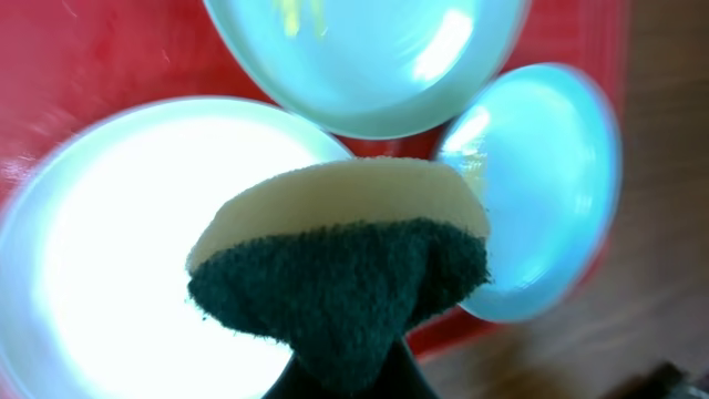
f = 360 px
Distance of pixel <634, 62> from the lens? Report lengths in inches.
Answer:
roughly 11.7 inches
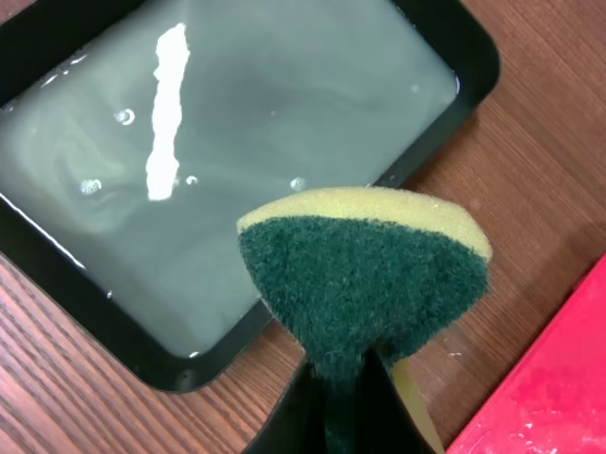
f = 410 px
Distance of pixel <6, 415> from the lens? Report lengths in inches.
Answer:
roughly 8.9 inches
